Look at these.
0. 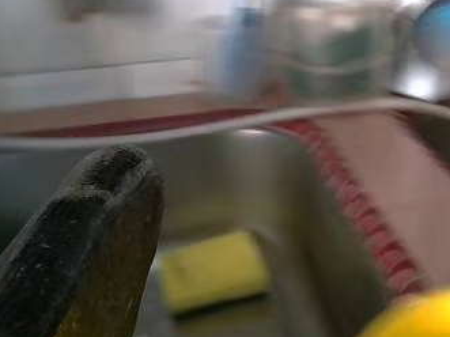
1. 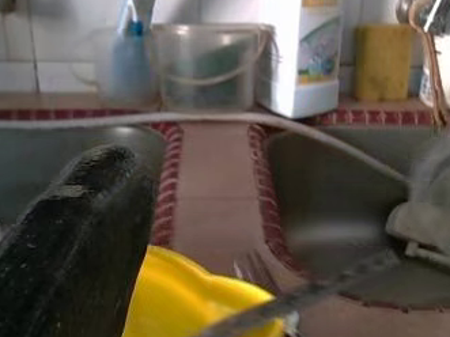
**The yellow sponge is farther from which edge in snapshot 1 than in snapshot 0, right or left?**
left

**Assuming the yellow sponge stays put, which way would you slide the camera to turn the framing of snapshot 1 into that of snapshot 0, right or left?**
right

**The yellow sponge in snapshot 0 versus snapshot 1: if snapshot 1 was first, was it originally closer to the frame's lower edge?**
no

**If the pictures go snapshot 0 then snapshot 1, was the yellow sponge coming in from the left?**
yes

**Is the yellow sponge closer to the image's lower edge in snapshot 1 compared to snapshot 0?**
no

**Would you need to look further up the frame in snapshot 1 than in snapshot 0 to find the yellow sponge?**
yes

